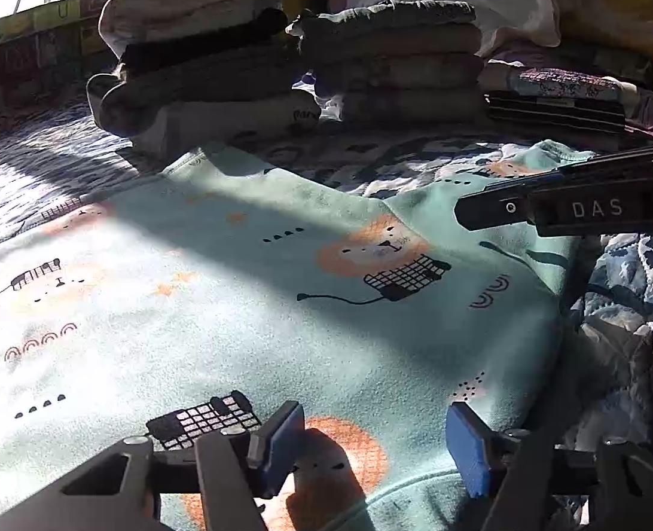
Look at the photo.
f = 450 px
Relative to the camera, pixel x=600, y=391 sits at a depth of 6.2 in.
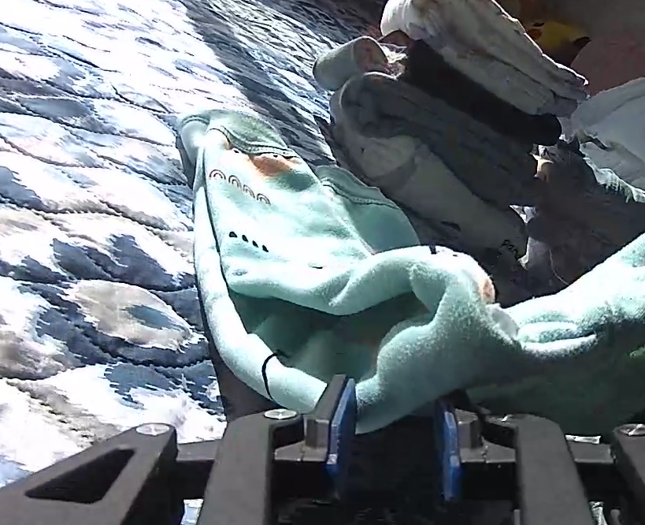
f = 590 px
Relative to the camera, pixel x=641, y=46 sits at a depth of 53.0 in.
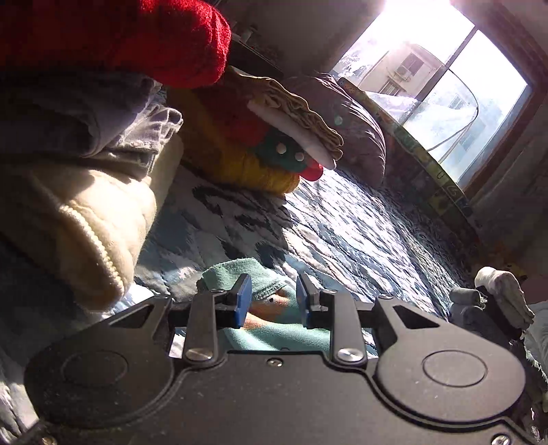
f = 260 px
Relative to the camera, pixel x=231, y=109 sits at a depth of 10.3 in.
